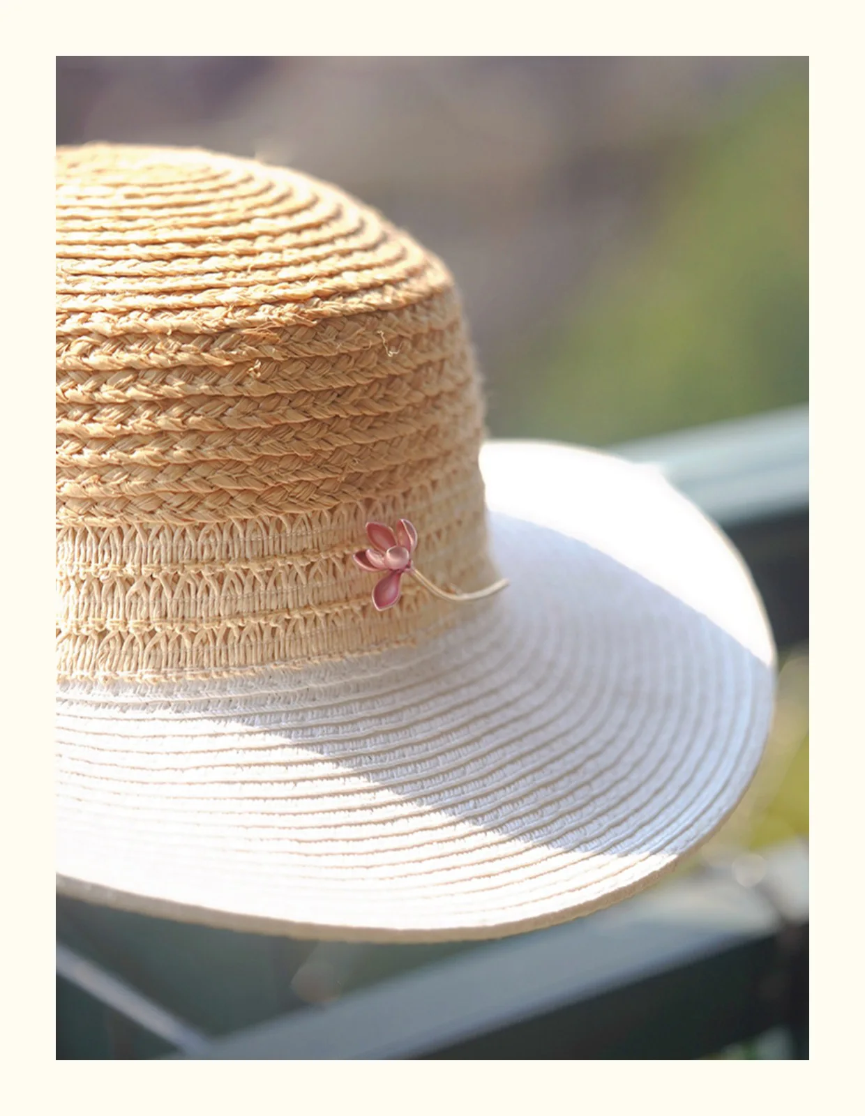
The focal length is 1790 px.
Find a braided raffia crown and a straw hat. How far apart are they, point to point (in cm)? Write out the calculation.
Braided raffia crown: at (249, 418), depth ≈ 46.2 cm
Straw hat: at (284, 569), depth ≈ 47.8 cm
Difference in the image plane ≈ 4.0 cm
Depth difference = 47.8 - 46.2 = 1.6 cm
Straight-line distance = √(difference in the image plane² + depth difference²) = √(4.0² + 1.6²) = 4.3 cm
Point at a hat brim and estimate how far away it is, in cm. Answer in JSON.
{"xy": [446, 739], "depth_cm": 49.6}
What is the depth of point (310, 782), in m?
0.474
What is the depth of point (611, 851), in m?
0.478
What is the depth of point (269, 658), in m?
0.485
